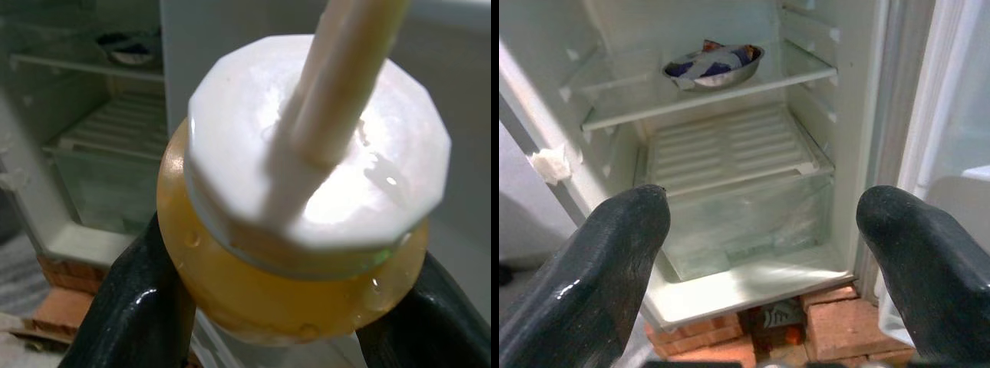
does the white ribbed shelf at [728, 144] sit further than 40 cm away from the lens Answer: yes
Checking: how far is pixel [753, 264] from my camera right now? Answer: 68.6 cm
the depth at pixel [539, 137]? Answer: 35.0 cm
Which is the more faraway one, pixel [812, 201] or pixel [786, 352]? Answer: pixel [786, 352]
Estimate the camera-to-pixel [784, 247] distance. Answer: 68.5 cm
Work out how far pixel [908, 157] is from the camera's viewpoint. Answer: 33.0 cm
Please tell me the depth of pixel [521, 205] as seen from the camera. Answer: 89.8 cm
